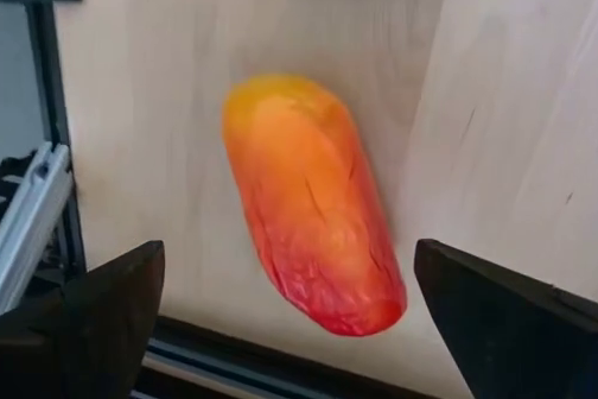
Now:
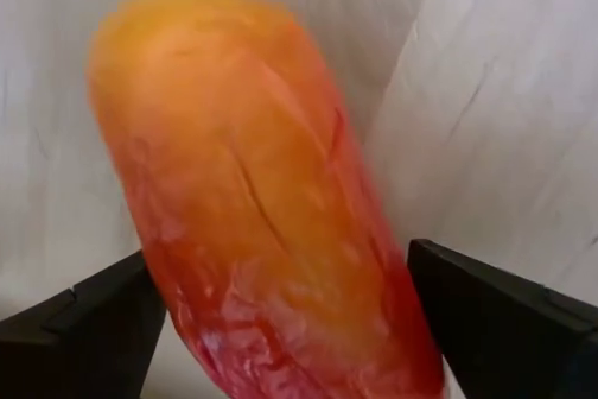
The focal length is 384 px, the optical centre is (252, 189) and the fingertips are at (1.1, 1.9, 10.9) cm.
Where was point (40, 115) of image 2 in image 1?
[194, 168]
